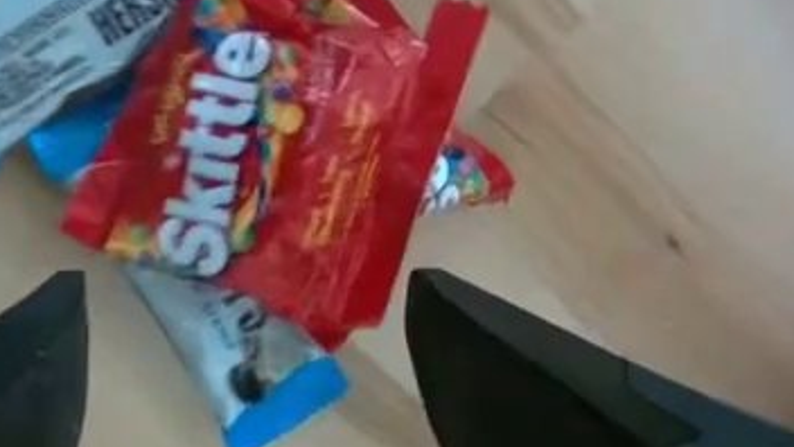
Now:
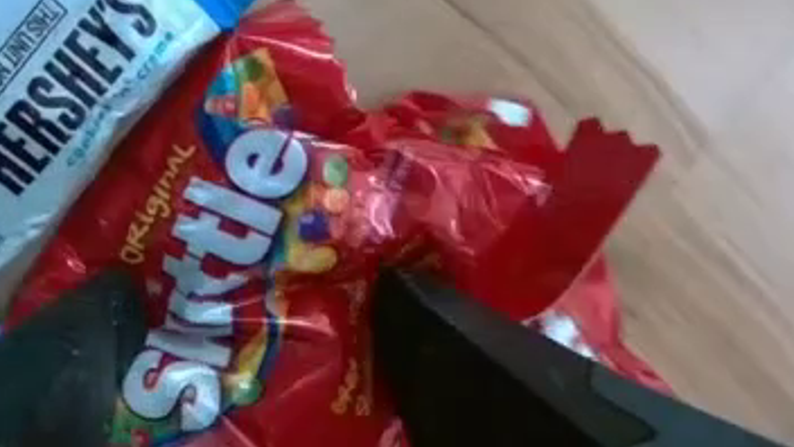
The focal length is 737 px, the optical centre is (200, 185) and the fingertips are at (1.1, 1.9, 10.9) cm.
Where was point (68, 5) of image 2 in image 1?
out of view
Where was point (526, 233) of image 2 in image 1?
[418, 81]
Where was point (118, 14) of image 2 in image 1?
out of view
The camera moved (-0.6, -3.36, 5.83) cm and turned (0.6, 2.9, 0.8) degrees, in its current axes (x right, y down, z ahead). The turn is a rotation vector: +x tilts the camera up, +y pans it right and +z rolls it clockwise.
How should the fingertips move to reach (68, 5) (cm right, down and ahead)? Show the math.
In image 1: out of view, so can't triangulate
Depth by eye ≈ 9.5 cm
Right of the camera = (x − centre x) × depth ÷ focal length = (68 − 200) × 9.5 ÷ 737 = -1.7 cm
Down from the camera = (y − centre y) × depth ÷ focal length = (5 − 185) × 9.5 ÷ 737 = -2.3 cm
Offset = (right, down, depth) − fingertips = (-1.7, -2.3, 9.5) − (1.1, 1.9, 10.9) = (-2.8, -4.2, -1.4) cm
If I closed now, would that point be between the fingertips? no
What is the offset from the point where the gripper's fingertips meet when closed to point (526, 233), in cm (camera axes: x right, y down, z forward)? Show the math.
In image 1: (418, 81)
Lens distortion: small
Without the rotation = (418, 81) rotated by (-0.6, -2.9, -0.8) degrees = (376, 87)
Shift in x = 376 − 526 = -150 px
Pixels from centre = 376 − 200 = 176 px
Depth = (focal length × move right − pixels from centre × move ahead) ÷ shift = (737 × (-0.6) − 176 × 5.83) ÷ (-150) = (-442.2 − 1026.08) ÷ (-150) = -1468.28 ÷ (-150) = 9.8 cm
Right of the camera = (x − centre x) × depth ÷ focal length = (526 − 200) × 9.8 ÷ 737 = 4.3 cm
Down from the camera = (y − centre y) × depth ÷ focal length = (233 − 185) × 9.8 ÷ 737 = 0.6 cm
Offset = (right, down, depth) − fingertips = (4.3, 0.6, 9.8) − (1.1, 1.9, 10.9) = (3.2, -1.3, -1.1) cm
If I closed now, would that point be between the fingertips? maybe
